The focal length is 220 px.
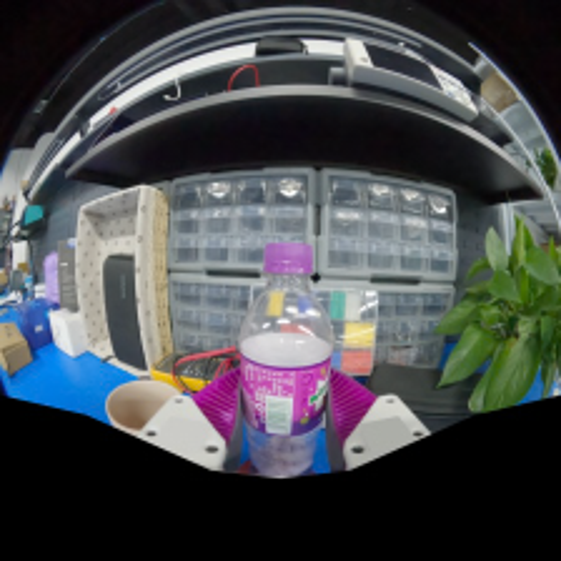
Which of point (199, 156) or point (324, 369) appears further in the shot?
point (199, 156)

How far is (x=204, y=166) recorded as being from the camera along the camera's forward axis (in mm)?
482

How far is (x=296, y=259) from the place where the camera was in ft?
0.371

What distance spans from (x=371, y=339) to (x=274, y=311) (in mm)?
245

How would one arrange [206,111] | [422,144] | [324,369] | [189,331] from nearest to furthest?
[324,369], [206,111], [422,144], [189,331]

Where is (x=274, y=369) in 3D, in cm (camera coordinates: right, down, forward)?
(-0.4, 4.5, 10.4)

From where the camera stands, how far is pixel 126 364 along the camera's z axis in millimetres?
337

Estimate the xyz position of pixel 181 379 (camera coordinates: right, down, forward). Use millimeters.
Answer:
(-159, 159, 297)

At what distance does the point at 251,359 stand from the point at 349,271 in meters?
0.274

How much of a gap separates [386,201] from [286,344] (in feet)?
1.071

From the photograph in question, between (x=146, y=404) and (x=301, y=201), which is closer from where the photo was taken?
(x=146, y=404)

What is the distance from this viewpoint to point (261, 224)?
35.6cm

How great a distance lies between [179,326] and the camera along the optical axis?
39.7 cm

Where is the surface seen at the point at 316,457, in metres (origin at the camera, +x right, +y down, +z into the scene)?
(0.043, 0.213, 0.194)

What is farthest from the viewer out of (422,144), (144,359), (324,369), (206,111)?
(144,359)

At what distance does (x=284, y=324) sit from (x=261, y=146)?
39.4cm

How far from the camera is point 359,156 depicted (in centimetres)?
38.8

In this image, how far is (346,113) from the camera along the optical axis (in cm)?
22.5

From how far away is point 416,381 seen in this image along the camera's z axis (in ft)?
0.779

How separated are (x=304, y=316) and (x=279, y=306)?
0.045 feet

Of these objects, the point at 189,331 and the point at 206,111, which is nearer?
the point at 206,111

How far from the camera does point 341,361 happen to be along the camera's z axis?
0.976ft

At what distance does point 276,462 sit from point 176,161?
565 mm
